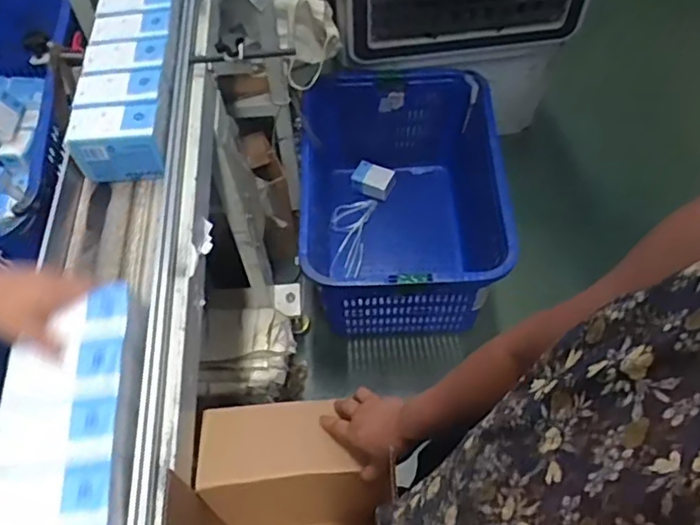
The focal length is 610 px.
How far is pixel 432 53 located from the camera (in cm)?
181.5

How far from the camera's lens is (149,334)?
27.53 inches

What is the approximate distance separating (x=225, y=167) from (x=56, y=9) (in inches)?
24.22

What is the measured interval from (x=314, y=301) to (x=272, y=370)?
12.88 inches

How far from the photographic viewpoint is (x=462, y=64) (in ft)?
6.10

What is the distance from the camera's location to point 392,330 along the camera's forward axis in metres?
1.70

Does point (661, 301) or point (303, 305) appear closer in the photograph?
point (661, 301)

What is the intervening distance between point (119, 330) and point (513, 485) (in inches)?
18.91

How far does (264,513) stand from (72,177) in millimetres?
589

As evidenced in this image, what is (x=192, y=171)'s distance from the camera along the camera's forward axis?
33.84 inches

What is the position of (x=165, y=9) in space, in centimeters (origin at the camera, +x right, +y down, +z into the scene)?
(-29.1, -39.9, 96.0)

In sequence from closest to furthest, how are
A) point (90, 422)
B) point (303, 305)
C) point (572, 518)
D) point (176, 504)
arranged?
point (572, 518)
point (90, 422)
point (176, 504)
point (303, 305)

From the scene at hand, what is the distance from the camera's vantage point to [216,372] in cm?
144.3

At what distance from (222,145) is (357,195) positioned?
928 millimetres

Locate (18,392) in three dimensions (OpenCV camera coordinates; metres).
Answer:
(-0.345, 0.136, 0.633)

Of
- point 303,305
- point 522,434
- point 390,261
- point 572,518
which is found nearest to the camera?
point 572,518

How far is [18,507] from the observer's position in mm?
566

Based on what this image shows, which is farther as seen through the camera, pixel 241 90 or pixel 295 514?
pixel 241 90

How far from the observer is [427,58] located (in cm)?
183.0

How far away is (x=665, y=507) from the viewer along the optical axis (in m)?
0.23

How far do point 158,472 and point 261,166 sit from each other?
1.12m

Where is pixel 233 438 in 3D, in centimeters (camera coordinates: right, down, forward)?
(-14.8, 22.4, 77.3)

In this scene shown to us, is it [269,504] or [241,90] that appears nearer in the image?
[269,504]
